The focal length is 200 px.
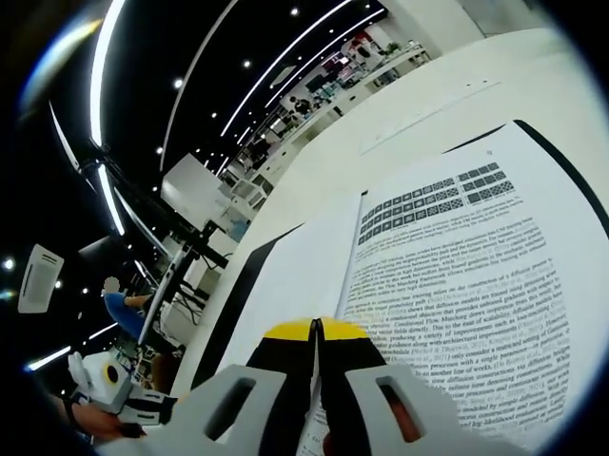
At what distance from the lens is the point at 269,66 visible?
3.660 m

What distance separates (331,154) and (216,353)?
48.5cm

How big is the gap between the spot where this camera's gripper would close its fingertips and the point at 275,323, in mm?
79

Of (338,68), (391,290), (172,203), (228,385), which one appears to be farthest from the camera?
(172,203)

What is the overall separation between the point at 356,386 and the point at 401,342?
1.96 inches

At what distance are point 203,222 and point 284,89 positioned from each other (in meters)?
4.320

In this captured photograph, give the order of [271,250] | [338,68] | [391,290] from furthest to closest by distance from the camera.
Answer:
1. [338,68]
2. [271,250]
3. [391,290]

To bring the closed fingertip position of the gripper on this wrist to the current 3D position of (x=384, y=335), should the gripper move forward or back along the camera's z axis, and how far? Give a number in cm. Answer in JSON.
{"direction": "back", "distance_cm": 2.9}

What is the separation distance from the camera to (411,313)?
94mm

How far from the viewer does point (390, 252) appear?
5.33 inches

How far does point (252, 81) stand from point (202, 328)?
17.894 ft

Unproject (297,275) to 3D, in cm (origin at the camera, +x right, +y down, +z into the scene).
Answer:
(-1.6, 4.7, 21.7)

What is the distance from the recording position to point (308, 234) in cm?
26.3

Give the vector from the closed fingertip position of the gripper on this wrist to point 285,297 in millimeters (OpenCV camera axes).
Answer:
(-31, 7, 78)

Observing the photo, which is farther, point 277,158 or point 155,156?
point 155,156

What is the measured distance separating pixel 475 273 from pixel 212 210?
458.8 centimetres

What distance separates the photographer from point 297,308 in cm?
17.6

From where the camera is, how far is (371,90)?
1751 millimetres

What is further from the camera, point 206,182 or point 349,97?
point 206,182

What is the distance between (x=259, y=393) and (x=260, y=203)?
3310mm

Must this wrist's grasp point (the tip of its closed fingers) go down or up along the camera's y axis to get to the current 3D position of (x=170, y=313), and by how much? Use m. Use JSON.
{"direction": "down", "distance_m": 0.589}

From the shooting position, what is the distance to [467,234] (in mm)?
93

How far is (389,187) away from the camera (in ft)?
0.615

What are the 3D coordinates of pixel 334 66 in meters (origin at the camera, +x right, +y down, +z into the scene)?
(0.531, -3.910, 3.530)

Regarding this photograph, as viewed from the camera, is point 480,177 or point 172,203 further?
point 172,203

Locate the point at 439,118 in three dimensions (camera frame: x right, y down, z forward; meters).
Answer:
(0.178, -0.161, 0.207)

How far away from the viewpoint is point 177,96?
2002 millimetres
